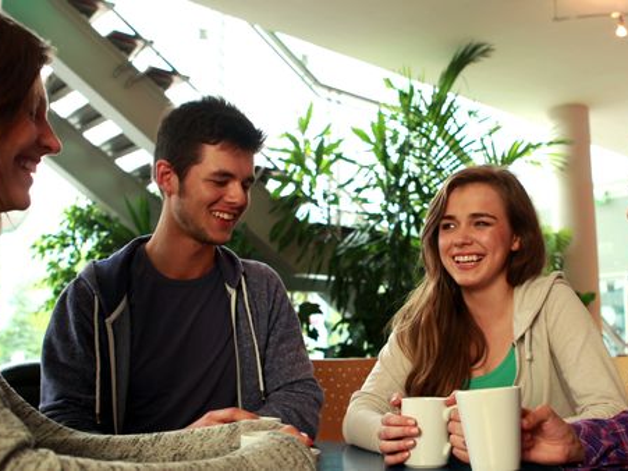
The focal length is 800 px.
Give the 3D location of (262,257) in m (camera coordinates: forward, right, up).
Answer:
(5.56, -0.35, -0.15)

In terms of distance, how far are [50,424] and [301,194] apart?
4.11 m

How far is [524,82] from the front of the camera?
7388 mm

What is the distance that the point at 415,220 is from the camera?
4.78 meters

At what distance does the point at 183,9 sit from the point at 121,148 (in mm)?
1191

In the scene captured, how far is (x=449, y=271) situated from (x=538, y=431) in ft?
2.52

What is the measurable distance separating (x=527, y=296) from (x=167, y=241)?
34.1 inches

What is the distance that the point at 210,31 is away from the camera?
594 centimetres

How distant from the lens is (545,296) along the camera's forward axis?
1.82m

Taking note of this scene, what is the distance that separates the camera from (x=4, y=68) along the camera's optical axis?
0.84m

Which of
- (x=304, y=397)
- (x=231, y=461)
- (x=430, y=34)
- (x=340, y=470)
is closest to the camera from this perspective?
(x=231, y=461)

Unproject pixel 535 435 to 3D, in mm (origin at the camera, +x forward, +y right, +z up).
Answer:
(1189, 333, -301)

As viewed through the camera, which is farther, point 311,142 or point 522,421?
point 311,142

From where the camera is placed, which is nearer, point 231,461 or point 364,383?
point 231,461

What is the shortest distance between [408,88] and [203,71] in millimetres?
1620

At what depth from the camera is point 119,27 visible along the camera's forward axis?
5.09 meters

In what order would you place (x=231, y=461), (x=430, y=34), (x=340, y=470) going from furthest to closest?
(x=430, y=34)
(x=340, y=470)
(x=231, y=461)

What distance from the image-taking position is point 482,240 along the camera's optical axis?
1914 mm

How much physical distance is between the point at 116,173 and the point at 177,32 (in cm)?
105

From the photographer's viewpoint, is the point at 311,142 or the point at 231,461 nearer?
the point at 231,461

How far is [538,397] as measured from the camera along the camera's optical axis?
5.83 feet

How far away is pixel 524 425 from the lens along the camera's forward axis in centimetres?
116

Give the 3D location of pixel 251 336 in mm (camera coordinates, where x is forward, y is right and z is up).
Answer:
(1870, -145, -234)
